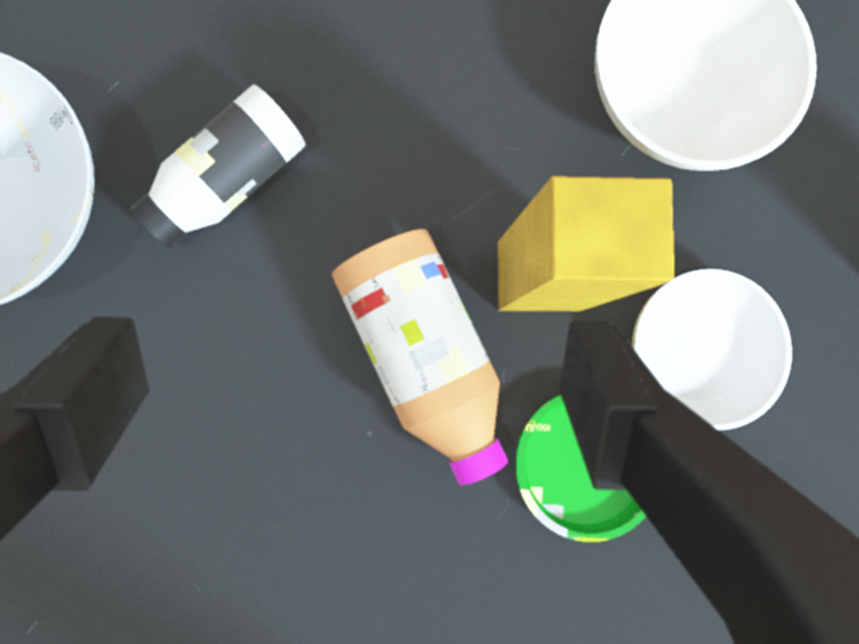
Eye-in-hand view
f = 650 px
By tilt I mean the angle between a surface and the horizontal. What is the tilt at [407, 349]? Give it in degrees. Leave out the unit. 20
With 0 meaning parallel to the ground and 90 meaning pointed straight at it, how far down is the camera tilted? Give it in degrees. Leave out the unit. 84
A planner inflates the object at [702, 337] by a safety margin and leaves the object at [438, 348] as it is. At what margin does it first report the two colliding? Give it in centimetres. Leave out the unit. 8.2
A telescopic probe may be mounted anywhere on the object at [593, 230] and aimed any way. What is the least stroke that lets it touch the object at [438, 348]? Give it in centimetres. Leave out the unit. 2.3
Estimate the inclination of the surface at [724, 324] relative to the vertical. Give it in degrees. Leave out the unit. 90
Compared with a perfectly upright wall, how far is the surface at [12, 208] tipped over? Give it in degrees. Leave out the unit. 90
